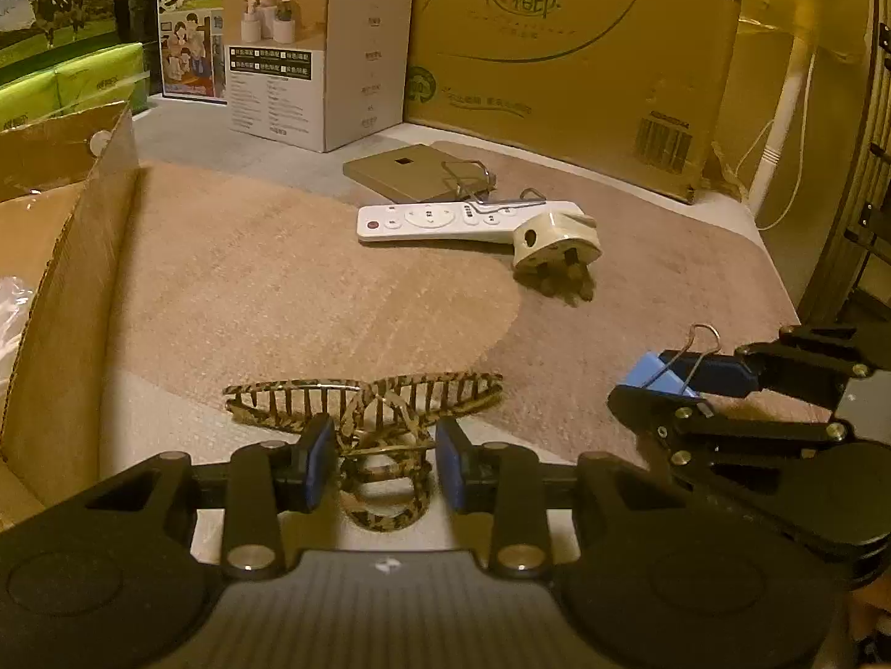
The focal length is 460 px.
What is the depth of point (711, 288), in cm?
27.2
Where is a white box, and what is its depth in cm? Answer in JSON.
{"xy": [326, 46], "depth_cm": 32.6}
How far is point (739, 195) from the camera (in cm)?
42.6
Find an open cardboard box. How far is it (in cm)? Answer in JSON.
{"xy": [61, 293], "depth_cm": 14.1}
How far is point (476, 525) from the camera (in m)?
0.144
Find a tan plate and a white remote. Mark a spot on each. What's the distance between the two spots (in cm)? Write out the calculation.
Tan plate: pixel (400, 170), depth ≈ 34.4 cm
White remote: pixel (431, 222), depth ≈ 27.3 cm
Difference in the image plane ≈ 5.8 cm
Depth difference = 34.4 - 27.3 = 7.1 cm
Straight-line distance = √(difference in the image plane² + depth difference²) = √(5.8² + 7.1²) = 9.2 cm
